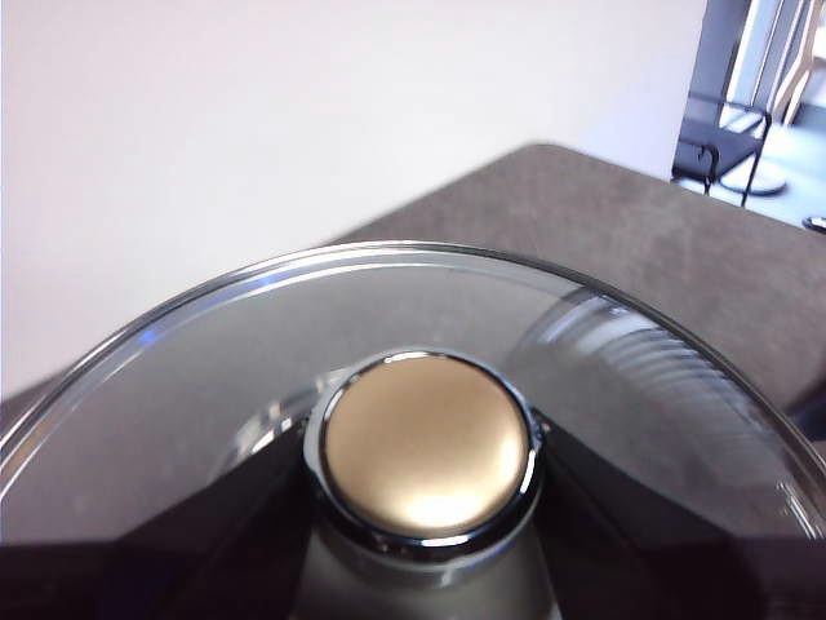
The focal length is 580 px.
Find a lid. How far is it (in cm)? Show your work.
Position in the image: (196, 390)
Endpoints: (50, 393), (755, 393)
Apparent size = 755 - 50 = 705 px
True size ≈ 19.9 cm
Depth = focal length × true size / apparent size = 580 × 19.9 / 705 = 16.4 cm
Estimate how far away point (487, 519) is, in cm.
9.0
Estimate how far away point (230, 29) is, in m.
0.689
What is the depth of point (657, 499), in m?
0.090
